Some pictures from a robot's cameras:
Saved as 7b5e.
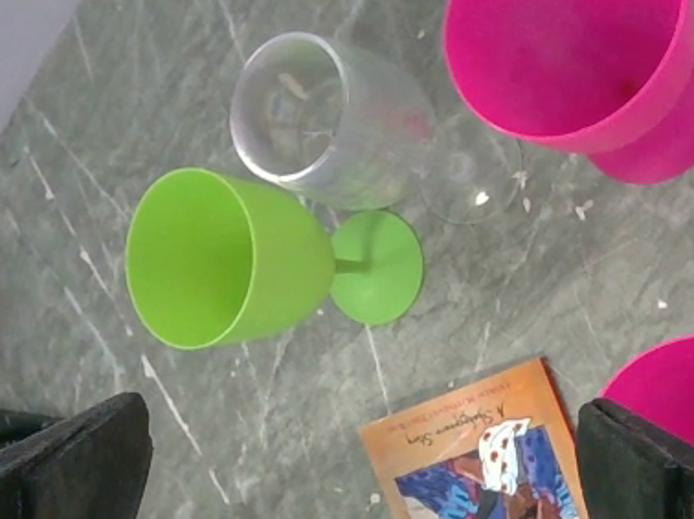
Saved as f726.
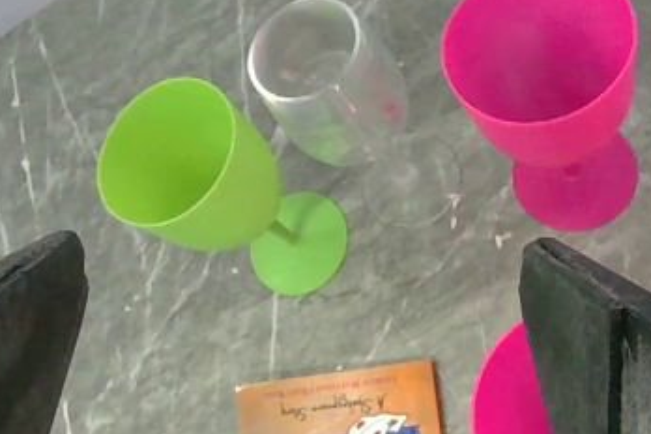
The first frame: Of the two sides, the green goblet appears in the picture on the left.
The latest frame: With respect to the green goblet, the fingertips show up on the right side of the frame.
